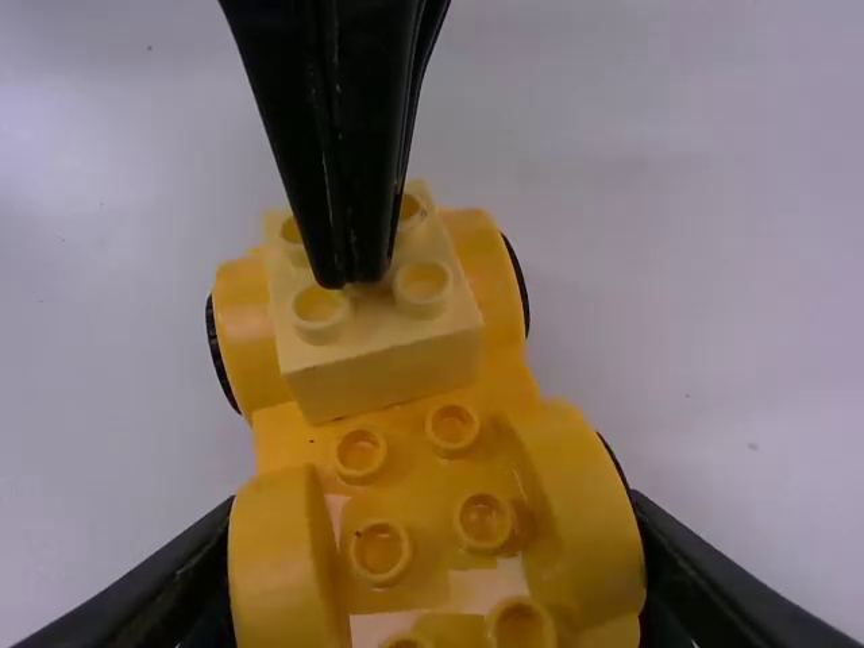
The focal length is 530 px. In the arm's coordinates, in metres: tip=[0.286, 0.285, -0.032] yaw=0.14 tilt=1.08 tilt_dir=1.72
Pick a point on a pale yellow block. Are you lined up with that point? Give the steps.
Pale yellow block: at (384, 366)
Where the gripper would land if lowered straight down: (437, 524)
Gap right in the picture ~ -0.008 m
Gap up in the picture ~ 0.019 m
Picture right, in the arm's axes = (cos(yaw), sin(yaw)) = (cos(0.14), sin(0.14)) = (0.990, 0.140)
Picture up, in the arm's axes = (-sin(yaw), cos(yaw)) = (-0.140, 0.990)
Move = gap right * picture right + gap up * picture up = -0.008 * (0.990, 0.140) + 0.019 * (-0.140, 0.990) = (-0.011, 0.018) m
Goal = tip + move = (0.286, 0.285) + (-0.011, 0.018) = (0.275, 0.303) m
Length of the move = sqrt((-0.011)**2 + 0.018**2) = 0.021 m
Lined up (within 0.02 m)? 0.021 >= 0.02, so no
